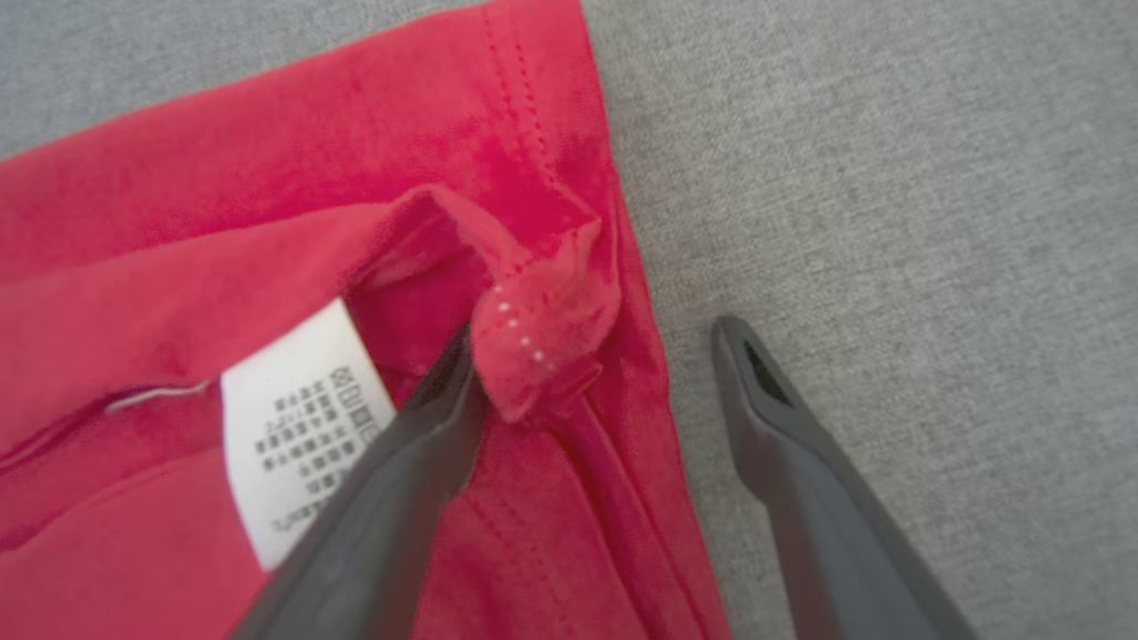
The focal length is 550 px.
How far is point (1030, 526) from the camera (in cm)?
8.7
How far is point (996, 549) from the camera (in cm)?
8.7
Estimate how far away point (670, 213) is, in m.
0.10
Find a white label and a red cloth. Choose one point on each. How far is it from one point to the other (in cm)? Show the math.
White label: at (307, 403), depth ≈ 8.4 cm
Red cloth: at (386, 176), depth ≈ 10.2 cm
Offset in the image plane ≈ 3.9 cm
Depth offset = 10.2 - 8.4 = 1.8 cm
Total distance = sqrt(offset in the image plane^2 + depth offset^2) = sqrt(3.9^2 + 1.8^2) = 4.3 cm
